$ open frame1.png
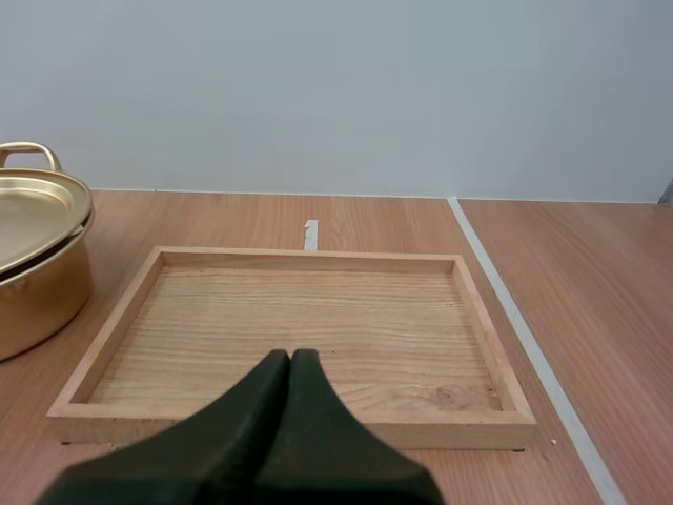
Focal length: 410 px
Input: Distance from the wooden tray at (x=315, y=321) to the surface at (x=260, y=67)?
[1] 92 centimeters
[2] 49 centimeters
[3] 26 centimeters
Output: 3
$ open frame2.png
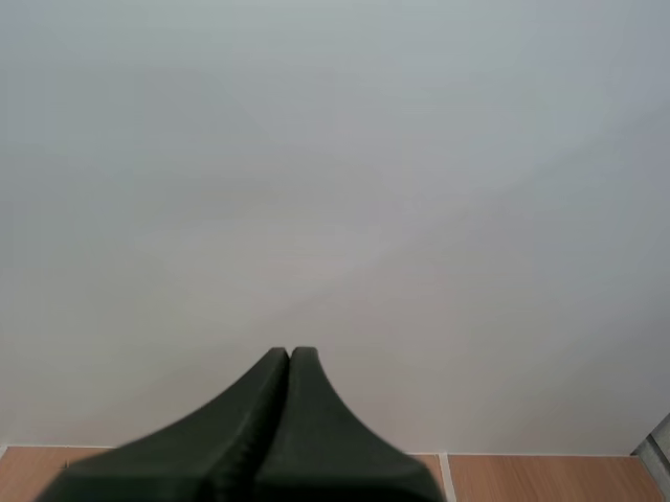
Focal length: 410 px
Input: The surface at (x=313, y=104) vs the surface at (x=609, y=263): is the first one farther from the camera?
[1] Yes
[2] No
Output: 2
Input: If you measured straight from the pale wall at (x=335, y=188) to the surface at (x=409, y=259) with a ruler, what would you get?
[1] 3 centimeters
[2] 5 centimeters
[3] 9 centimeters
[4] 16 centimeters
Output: 3
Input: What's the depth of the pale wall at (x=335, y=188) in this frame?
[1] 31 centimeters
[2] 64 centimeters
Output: 1
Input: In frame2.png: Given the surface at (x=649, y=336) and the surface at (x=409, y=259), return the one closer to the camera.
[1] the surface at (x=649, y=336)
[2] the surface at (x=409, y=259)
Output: 2
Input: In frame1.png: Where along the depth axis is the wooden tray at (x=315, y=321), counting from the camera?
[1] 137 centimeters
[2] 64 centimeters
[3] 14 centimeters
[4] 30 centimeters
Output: 4
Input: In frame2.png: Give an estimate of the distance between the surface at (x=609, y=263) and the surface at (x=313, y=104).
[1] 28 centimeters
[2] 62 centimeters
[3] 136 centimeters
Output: 1
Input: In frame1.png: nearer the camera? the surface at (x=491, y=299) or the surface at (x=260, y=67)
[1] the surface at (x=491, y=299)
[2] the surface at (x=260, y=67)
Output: 1
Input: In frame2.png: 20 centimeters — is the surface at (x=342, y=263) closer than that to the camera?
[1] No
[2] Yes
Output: 1
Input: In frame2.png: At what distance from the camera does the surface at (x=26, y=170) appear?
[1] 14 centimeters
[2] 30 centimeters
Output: 2
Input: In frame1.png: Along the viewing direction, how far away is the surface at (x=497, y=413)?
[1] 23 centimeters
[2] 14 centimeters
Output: 1
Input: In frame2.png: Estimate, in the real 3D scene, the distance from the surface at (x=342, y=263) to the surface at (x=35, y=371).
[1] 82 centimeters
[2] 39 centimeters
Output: 2
